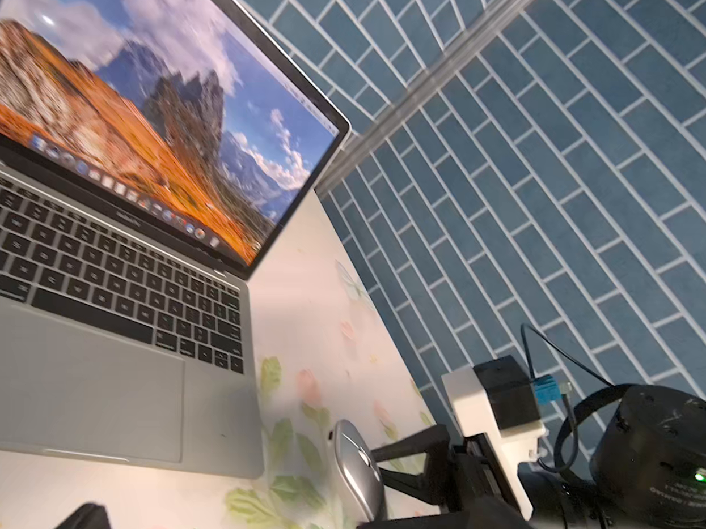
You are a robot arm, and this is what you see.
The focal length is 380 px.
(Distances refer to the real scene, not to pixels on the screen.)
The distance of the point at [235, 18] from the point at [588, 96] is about 57.6cm.
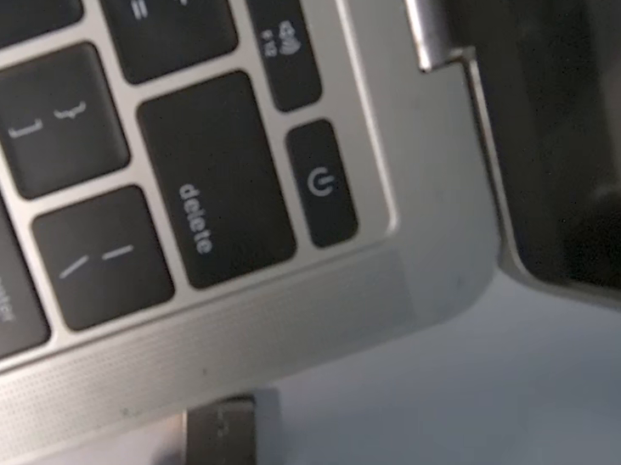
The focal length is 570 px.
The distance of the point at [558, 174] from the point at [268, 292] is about 4.2cm.
